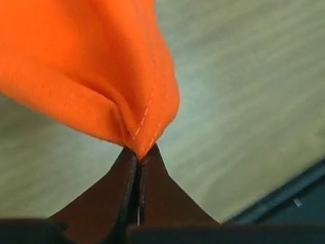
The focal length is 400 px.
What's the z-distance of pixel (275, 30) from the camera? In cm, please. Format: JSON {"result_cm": 26.0}
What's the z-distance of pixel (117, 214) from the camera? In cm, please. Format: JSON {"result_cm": 8.3}
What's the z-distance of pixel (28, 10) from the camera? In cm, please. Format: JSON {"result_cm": 19.3}
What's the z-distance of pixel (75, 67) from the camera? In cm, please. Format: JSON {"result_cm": 20.0}
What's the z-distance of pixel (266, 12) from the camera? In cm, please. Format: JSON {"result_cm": 25.6}
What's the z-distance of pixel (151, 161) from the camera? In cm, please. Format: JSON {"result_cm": 12.3}
